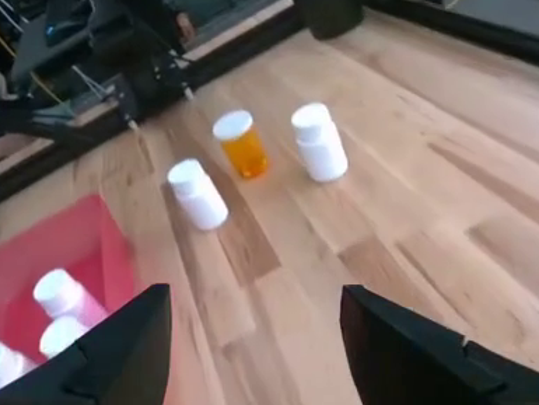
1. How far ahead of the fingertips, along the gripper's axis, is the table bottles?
0.392 metres
